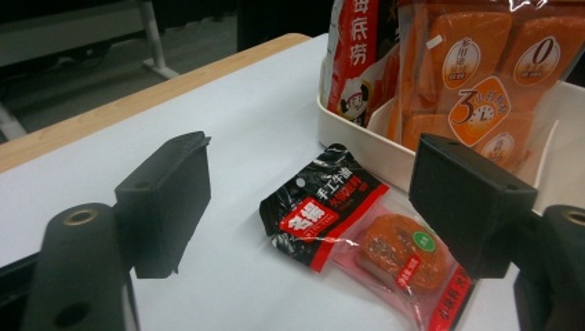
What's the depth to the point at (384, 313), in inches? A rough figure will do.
Approximately 8 in

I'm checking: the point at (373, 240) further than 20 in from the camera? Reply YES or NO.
NO

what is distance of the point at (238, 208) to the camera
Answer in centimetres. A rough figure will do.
Approximately 25 cm

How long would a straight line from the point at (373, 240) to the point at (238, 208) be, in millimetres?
Approximately 112 mm

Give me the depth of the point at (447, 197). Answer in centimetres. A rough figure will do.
Approximately 9 cm

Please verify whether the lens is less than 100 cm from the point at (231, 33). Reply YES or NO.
NO

